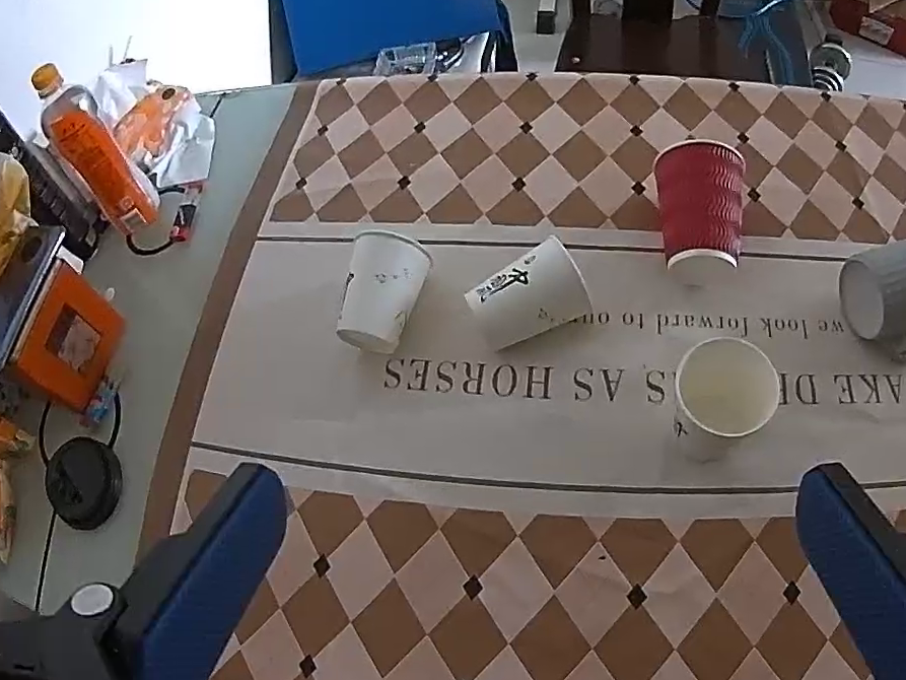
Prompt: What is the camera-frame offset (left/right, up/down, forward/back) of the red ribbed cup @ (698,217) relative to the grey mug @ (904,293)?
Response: Left 0.174 meters; up 0.065 meters; forward 0.057 meters

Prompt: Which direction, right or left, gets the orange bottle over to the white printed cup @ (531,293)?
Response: Right

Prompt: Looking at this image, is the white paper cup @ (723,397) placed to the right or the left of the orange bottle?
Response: Right

